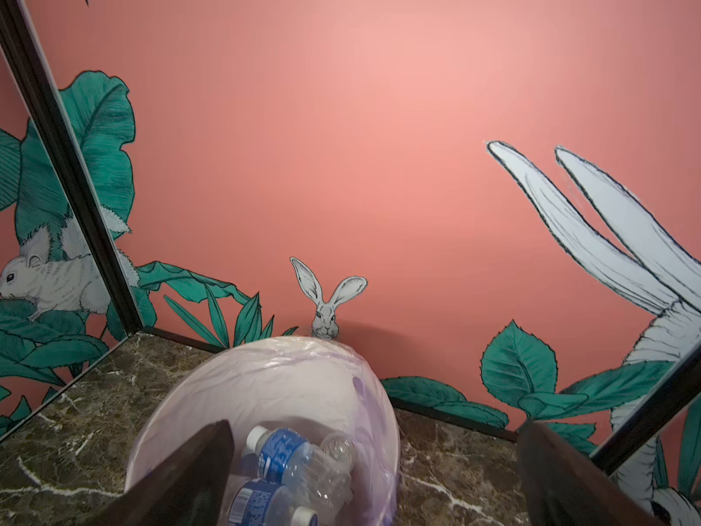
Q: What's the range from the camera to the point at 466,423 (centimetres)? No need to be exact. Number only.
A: 66
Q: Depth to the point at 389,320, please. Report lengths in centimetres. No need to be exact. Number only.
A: 62
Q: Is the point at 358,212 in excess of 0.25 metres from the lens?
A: Yes
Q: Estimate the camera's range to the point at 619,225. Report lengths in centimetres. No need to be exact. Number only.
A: 42
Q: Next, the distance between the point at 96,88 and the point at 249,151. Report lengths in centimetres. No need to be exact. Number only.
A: 29
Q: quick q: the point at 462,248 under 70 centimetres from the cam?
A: Yes
